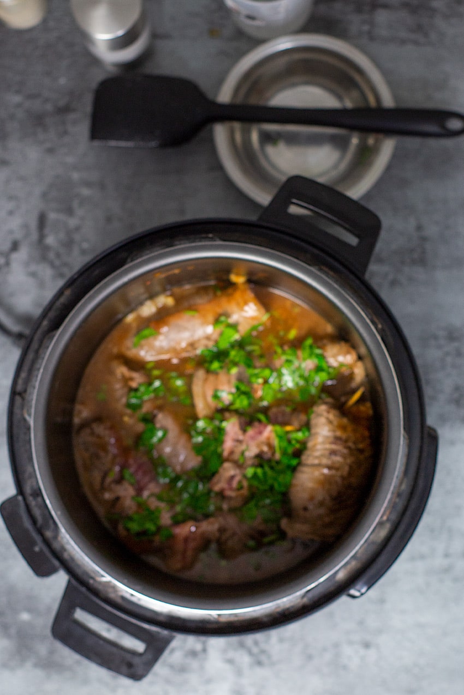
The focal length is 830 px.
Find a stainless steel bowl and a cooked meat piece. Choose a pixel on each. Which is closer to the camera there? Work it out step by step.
Stainless steel bowl: at (302, 144), depth ≈ 66.8 cm
Cooked meat piece: at (198, 325), depth ≈ 59.4 cm
Comparison: 59.4 < 66.8
Closer to the camera: cooked meat piece
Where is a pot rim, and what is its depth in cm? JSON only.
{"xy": [103, 581], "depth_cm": 53.9}
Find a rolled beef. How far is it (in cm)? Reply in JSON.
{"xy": [329, 473], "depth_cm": 56.4}
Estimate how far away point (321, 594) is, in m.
0.526
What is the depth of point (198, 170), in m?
0.663
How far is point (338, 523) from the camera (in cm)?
56.1
